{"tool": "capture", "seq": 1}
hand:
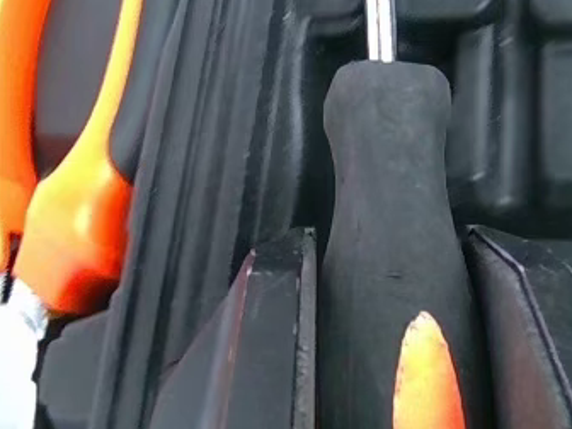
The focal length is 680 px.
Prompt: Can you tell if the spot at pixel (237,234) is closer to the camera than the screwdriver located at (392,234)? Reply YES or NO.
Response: NO

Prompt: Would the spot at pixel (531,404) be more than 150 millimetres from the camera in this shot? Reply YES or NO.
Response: NO

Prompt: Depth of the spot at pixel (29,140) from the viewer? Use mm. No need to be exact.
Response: Approximately 137 millimetres.

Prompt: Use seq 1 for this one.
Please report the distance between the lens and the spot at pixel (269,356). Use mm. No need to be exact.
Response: The depth is 67 millimetres.

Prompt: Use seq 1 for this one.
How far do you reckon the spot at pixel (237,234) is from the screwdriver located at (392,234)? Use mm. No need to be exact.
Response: Estimated: 32 millimetres.

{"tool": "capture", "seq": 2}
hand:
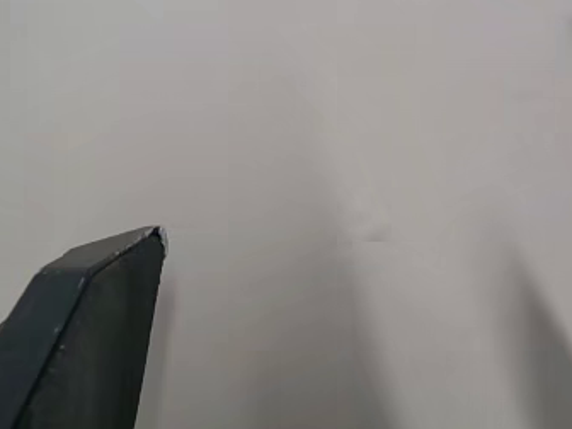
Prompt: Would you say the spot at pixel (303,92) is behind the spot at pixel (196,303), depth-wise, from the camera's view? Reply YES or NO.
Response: YES

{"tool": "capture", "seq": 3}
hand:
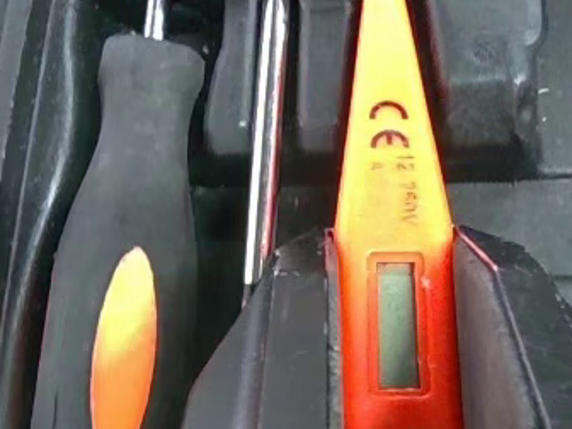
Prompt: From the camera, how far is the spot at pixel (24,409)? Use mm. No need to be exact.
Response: The camera is 104 millimetres from the spot at pixel (24,409).

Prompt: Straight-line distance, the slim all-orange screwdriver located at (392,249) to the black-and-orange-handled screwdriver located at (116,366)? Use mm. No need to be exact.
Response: Somewhere around 43 millimetres.

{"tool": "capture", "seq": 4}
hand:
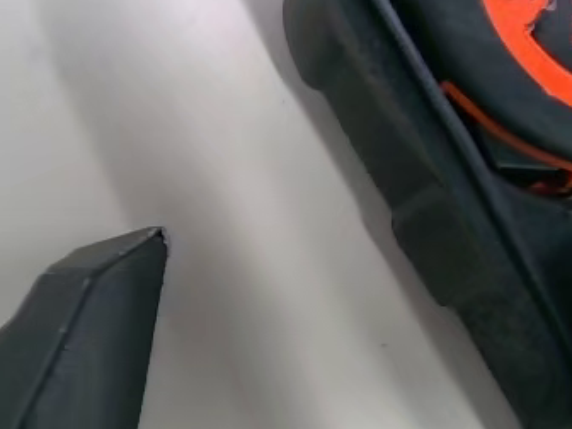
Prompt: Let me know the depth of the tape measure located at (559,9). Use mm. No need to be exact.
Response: It's 102 millimetres away.

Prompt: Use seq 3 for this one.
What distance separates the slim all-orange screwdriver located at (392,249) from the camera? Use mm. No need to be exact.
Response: 92 millimetres, roughly.

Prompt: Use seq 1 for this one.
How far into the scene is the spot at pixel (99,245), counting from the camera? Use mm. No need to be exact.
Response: Approximately 116 millimetres.

